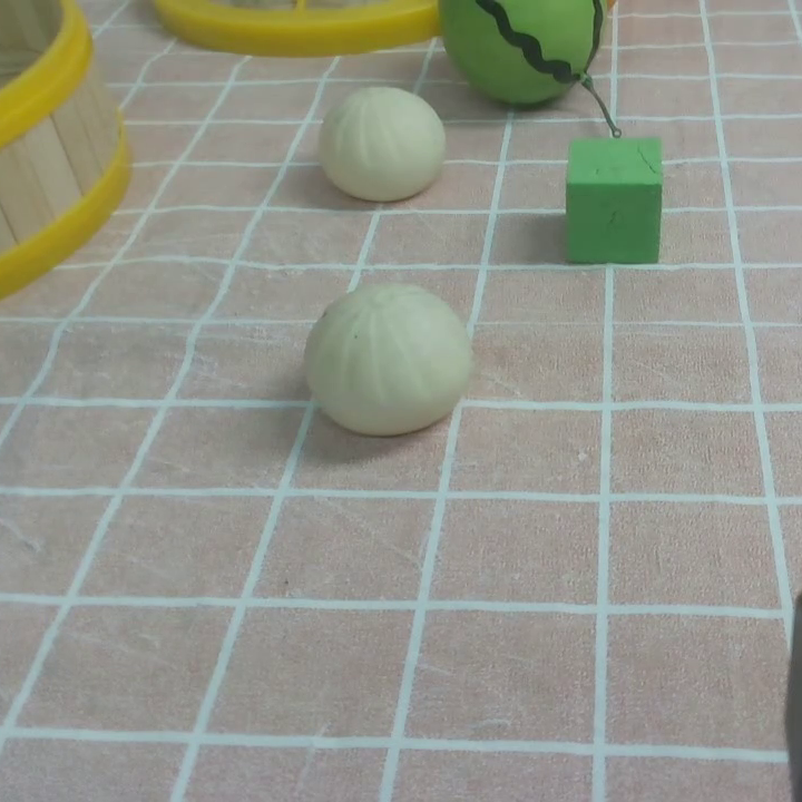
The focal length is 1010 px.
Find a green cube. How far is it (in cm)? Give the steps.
Pixel: (616, 165)
Opposite edges: (614, 138), (614, 262)
Size in the image = 262 - 138 = 124 px
True size ≈ 4.8 cm
Depth = focal length × true size / size in the image = 1010 × 4.8 / 124 = 39.1 cm
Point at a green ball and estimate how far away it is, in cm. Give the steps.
Pixel: (522, 42)
Opposite edges: (447, 52), (596, 52)
Size in the image = 596 - 447 = 149 px
True size ≈ 7.0 cm
Depth = focal length × true size / size in the image = 1010 × 7.0 / 149 = 47.4 cm
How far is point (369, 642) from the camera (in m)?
0.272
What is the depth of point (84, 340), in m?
0.379
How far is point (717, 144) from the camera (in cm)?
46.6
